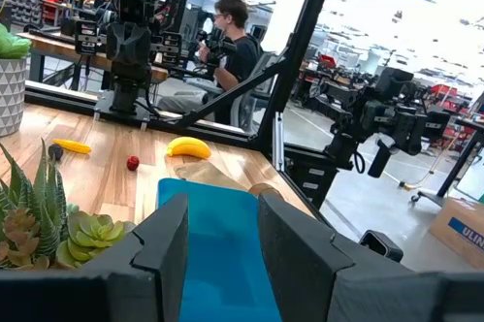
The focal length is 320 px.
In which direction and by how much should the end effector translate sideways to align with the spiky potted plant @ x=19, y=233? Tell me briefly.
=> Around 125 mm left.
For pointing straight at the spiky potted plant @ x=19, y=233, is the needed shift up or down in the camera frame? Answer in a sentence.
=> Move down in the image.
How far in the gripper's pointing direction does the spiky potted plant @ x=19, y=233 lie beyond the fingertips? Tell me briefly.
=> Around 73 mm forward.
